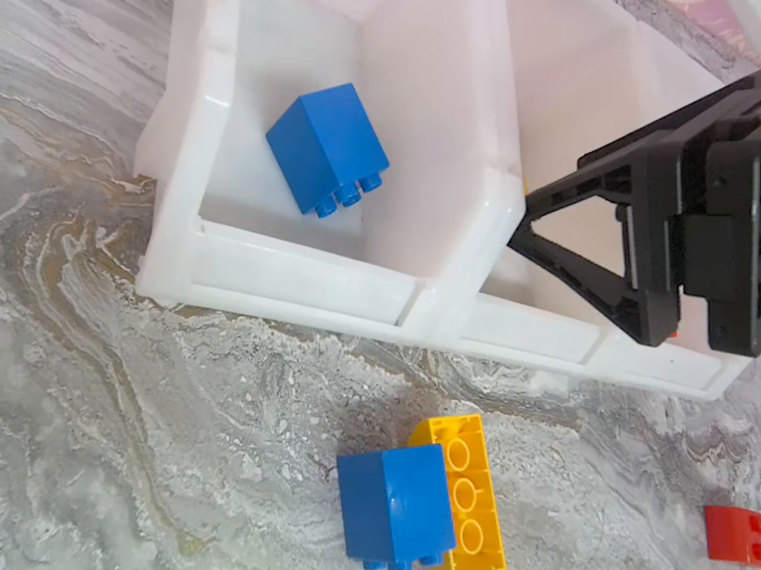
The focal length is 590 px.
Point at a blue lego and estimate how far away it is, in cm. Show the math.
Position in the image: (325, 144)
Edge pixels: (283, 171), (372, 129)
Span in the image = sqrt((372 - 283)^2 + (171 - 129)^2) = 98 px
Actual span: about 4.2 cm
Distance from the camera = focal length * actual span / span in the image = 590 * 4.2 / 98 = 25.3 cm
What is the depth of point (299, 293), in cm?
21.5
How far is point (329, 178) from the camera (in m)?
0.244
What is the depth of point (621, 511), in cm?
34.5
